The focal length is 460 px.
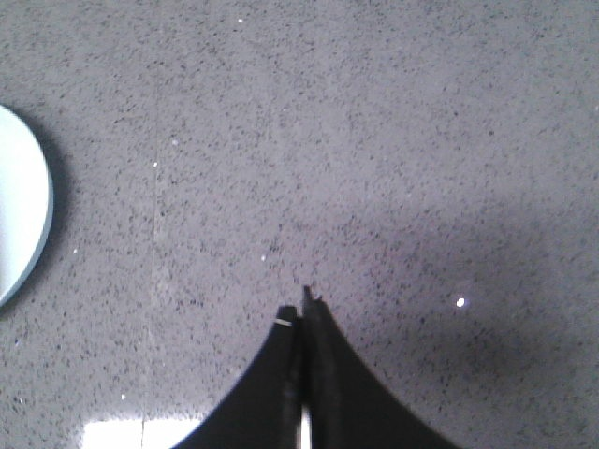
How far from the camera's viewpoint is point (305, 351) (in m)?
0.093

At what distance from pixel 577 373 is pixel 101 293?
0.985ft

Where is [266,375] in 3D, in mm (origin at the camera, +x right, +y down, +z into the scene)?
(-5, 28, 81)

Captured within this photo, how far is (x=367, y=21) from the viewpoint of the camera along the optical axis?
0.353 m

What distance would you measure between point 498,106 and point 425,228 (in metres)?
0.104

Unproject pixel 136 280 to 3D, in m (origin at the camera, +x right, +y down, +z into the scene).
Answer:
(-0.108, 0.045, 0.311)

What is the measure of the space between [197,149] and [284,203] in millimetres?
77

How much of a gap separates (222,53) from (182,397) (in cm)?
24.7

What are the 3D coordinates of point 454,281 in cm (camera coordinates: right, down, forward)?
(10.0, 4.3, 29.3)

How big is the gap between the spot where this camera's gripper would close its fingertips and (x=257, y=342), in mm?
185

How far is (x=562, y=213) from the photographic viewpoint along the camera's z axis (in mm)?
299

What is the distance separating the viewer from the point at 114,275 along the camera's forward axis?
1.029 ft

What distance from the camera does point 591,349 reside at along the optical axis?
27.4cm

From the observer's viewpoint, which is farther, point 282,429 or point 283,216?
point 283,216

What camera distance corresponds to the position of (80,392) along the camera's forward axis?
0.293 metres

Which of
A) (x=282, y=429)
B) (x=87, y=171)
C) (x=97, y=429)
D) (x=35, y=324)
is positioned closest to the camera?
(x=282, y=429)

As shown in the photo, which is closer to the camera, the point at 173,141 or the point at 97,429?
the point at 97,429

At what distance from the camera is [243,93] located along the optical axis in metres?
0.345

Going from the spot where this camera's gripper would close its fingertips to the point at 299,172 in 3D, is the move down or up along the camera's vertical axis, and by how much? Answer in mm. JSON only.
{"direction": "up", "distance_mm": 61}

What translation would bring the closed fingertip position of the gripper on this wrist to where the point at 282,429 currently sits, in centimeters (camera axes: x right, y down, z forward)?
(-0.5, -0.1, -5.1)

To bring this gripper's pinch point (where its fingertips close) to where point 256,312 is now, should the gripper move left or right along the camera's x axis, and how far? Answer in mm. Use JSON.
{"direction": "left", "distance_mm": 29}

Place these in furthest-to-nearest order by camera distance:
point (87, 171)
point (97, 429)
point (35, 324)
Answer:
point (87, 171) > point (35, 324) > point (97, 429)

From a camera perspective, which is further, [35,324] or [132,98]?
[132,98]

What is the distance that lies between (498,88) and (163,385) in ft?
0.988

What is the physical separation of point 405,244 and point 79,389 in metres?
0.228

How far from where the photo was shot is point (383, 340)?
0.286 meters

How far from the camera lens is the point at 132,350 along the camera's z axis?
29.8 cm
